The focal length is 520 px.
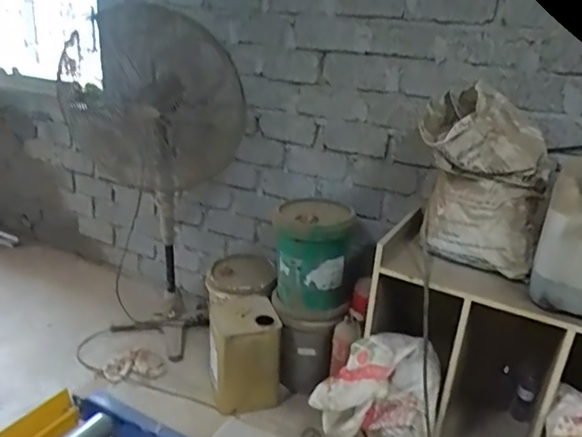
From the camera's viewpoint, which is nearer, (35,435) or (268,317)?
(35,435)

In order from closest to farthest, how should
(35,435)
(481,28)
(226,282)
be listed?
1. (35,435)
2. (481,28)
3. (226,282)

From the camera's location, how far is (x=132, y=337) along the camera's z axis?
236.3 cm

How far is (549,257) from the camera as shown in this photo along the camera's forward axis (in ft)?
4.58

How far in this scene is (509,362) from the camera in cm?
187.1

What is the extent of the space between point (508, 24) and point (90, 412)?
1640mm

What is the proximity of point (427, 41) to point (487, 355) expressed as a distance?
1151 millimetres

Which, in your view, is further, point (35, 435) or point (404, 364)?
point (404, 364)

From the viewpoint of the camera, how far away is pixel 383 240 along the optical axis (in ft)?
5.37

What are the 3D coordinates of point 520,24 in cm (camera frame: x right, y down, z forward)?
(73.5, -61.9, 165.7)

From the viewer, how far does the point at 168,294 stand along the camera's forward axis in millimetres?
2463

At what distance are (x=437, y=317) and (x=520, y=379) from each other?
572mm

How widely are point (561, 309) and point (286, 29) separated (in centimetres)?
141.7

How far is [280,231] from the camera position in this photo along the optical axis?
1.98 m

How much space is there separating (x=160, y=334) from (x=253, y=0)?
4.846 feet

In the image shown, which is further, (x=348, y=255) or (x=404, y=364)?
(x=348, y=255)

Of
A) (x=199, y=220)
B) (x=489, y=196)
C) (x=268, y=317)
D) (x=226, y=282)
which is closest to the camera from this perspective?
(x=489, y=196)

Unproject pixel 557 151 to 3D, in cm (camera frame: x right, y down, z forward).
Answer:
(88.0, -22.1, 171.3)

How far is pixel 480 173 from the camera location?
152.4 centimetres

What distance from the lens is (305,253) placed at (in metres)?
1.86

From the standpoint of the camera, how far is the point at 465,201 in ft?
5.01

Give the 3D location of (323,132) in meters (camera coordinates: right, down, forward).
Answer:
(0.131, -0.345, 2.073)

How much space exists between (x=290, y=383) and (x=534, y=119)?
1333mm
